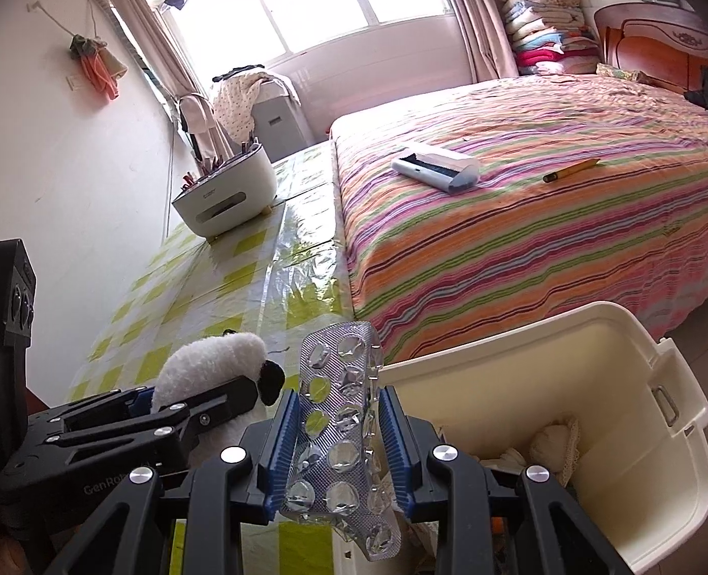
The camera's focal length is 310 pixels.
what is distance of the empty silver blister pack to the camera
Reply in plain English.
Its depth is about 0.095 meters.
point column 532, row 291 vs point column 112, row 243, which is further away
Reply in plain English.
The more distant is point column 112, row 243.
